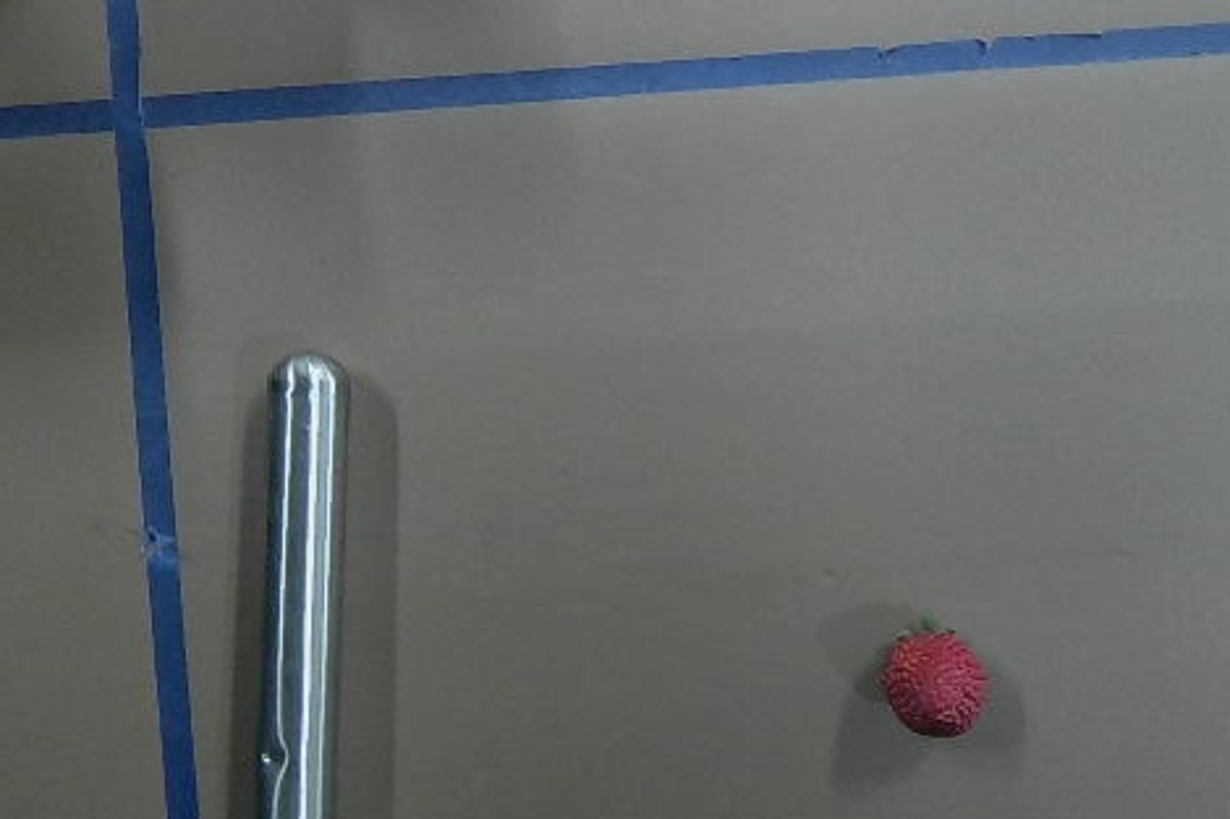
**Question:** Want the berry farther from the image centre? Push it from which side, left or right?
**Answer:** Left.

**Question:** To look directly at the berry, should a person facing the camera head-on turn right or left?
**Answer:** Left.

